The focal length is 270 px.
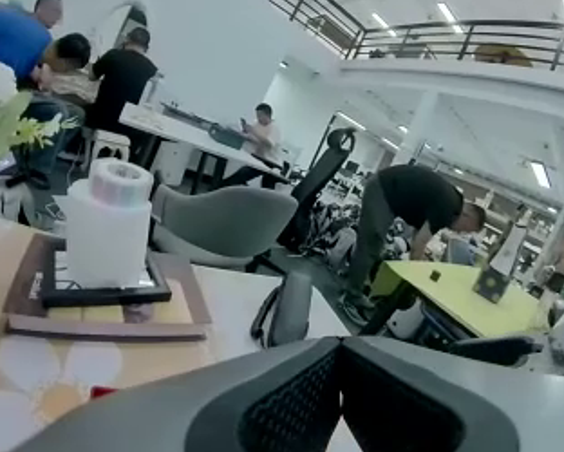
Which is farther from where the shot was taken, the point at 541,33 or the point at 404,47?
the point at 404,47

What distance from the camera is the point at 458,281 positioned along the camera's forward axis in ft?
2.588

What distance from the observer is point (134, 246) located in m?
0.306

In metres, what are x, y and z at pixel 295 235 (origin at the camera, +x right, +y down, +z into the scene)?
(0.078, 0.060, 1.620)

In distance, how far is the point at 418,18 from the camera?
3564 mm

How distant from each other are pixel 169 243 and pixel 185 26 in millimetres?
2464

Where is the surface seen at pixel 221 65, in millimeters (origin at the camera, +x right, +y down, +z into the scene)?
(-682, -1646, 2600)

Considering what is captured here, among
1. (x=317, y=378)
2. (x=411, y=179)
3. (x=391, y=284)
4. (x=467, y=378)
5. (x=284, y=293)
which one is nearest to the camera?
(x=467, y=378)

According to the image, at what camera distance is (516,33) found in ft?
7.282

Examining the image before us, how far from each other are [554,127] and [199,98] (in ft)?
13.609

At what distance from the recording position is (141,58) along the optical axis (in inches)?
67.57

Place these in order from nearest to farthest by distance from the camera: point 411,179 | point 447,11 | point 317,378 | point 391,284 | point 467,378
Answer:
point 467,378
point 317,378
point 391,284
point 411,179
point 447,11

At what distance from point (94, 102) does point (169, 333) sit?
7.106ft

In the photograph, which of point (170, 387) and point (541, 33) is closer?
point (170, 387)

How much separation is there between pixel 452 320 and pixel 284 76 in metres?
4.739

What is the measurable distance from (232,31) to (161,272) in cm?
299.2

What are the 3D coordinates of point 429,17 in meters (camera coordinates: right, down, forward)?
(2.339, -3.538, 3.377)

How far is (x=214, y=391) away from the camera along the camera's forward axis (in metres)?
0.072

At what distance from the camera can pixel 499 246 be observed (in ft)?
2.265

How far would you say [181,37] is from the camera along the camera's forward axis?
7.462 ft

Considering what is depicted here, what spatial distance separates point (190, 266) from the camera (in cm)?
43.4

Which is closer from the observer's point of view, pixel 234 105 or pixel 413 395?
pixel 413 395
